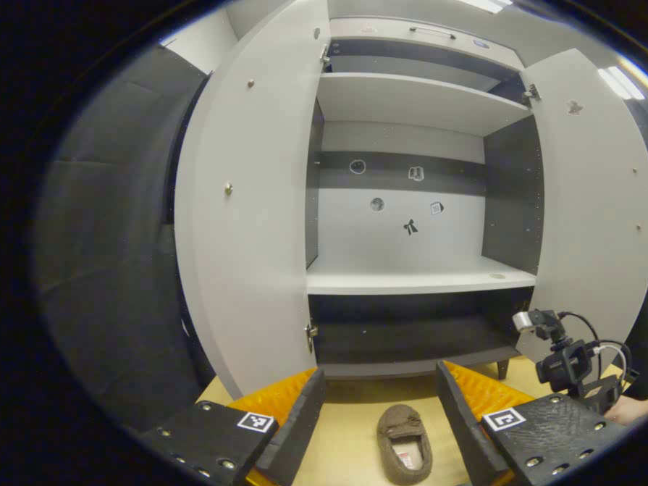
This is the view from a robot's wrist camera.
Q: Please tell me the depth of the spot at pixel (500, 357) as seen from the camera.
A) 328 millimeters B) 541 millimeters C) 893 millimeters
A: A) 328 millimeters
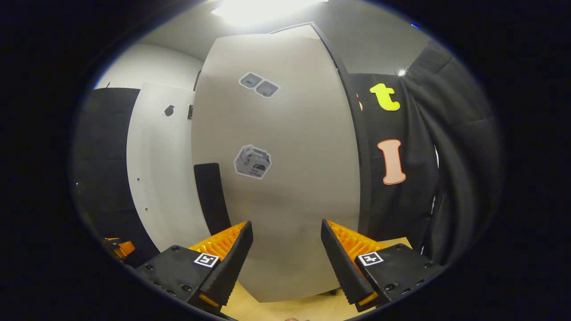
Q: Please tell me the depth of the spot at pixel (217, 251) as seen from the camera.
A) 38 millimeters B) 338 millimeters C) 164 millimeters D) 79 millimeters
A: D) 79 millimeters
